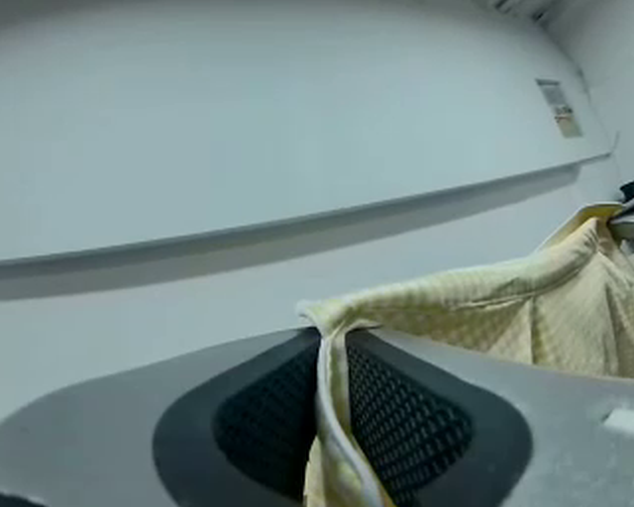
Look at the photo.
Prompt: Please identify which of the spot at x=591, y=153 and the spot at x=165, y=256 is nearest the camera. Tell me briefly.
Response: It's the spot at x=165, y=256.

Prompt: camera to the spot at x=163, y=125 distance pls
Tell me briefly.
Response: I'd say 115.3 centimetres.

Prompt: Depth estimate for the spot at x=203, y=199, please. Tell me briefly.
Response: Somewhere near 117.9 centimetres.

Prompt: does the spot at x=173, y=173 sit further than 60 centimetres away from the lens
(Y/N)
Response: Y.

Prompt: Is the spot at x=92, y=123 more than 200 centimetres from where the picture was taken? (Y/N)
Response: N.

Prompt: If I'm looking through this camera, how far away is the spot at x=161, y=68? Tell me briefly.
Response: Maybe 115.8 centimetres.

